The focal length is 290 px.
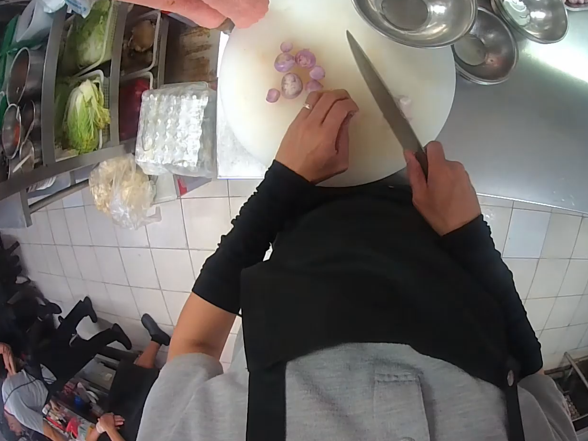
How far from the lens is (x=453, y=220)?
30.6 centimetres

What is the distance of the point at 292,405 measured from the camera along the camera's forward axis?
0.543ft

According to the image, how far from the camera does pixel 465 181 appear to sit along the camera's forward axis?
30.5 centimetres

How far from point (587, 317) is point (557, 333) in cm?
36.1

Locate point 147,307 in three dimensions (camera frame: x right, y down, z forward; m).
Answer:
(-1.120, 0.599, 1.922)

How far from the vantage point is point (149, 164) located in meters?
1.047

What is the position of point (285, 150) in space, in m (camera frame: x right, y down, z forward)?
(-0.014, -0.094, 0.387)

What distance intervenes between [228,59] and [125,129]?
1.044 meters

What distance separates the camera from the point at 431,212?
32.3cm

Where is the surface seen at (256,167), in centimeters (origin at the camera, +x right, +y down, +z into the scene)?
(-7.4, -10.4, 56.9)

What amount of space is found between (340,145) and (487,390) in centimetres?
34.1

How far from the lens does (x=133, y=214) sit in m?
1.051

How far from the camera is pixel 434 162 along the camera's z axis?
1.053 ft

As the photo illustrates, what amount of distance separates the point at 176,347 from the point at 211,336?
0.174 feet

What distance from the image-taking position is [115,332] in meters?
2.167

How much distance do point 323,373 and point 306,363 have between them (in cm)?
1.5

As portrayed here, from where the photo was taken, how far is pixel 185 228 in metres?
1.649
